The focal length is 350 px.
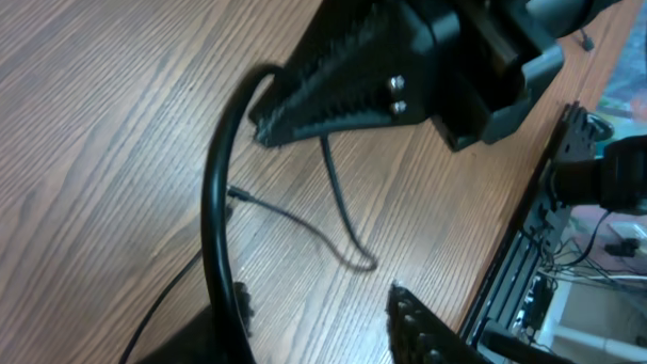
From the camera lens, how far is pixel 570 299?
1.629 metres

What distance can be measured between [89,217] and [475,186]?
1.548ft

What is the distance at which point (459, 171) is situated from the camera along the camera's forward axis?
0.485 meters

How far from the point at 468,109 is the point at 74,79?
0.370m

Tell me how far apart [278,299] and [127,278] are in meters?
0.154

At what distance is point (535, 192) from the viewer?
0.495 meters

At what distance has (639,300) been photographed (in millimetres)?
1770

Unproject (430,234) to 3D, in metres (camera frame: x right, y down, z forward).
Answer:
(0.141, 0.069, 0.458)

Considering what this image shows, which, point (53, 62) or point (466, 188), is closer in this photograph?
point (53, 62)

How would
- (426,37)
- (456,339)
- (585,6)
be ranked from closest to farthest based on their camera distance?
(456,339) < (426,37) < (585,6)

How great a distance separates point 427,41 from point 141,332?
0.364 m

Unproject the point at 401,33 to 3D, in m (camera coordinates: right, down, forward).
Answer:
(0.026, -0.049, 0.114)

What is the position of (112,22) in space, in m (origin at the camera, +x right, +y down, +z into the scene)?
(-0.218, -0.164, 0.354)

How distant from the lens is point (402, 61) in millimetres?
118

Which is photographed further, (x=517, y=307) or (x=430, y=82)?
(x=517, y=307)

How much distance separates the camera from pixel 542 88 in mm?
113

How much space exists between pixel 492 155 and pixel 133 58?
1.576 ft

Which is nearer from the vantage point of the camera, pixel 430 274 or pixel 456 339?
pixel 456 339

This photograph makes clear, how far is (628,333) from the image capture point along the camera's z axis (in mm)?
1727

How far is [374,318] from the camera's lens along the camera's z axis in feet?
1.380

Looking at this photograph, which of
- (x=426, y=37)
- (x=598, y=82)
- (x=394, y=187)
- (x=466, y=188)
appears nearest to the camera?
(x=426, y=37)

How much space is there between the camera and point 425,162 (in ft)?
1.533

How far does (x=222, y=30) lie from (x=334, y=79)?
31.7cm
